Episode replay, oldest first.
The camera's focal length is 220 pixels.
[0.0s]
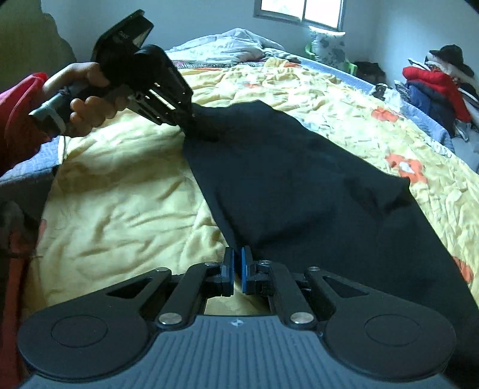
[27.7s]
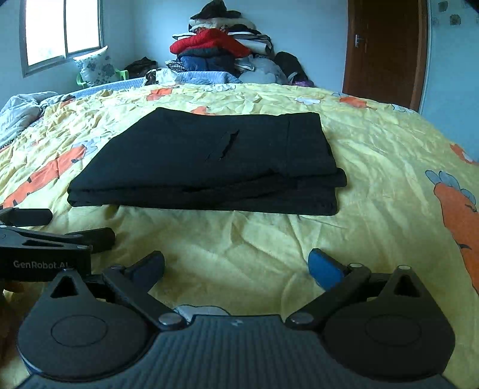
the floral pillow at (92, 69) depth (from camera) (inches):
63
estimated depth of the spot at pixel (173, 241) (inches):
6
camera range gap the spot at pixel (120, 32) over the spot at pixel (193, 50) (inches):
15
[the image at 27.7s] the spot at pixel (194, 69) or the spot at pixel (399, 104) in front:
spot at pixel (194, 69)
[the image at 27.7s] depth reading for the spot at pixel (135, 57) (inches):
92
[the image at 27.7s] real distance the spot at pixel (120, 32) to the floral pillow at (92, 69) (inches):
35
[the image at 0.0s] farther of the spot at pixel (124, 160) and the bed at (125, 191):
spot at pixel (124, 160)
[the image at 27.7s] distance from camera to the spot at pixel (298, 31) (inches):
69
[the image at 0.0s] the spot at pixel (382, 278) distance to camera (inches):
5
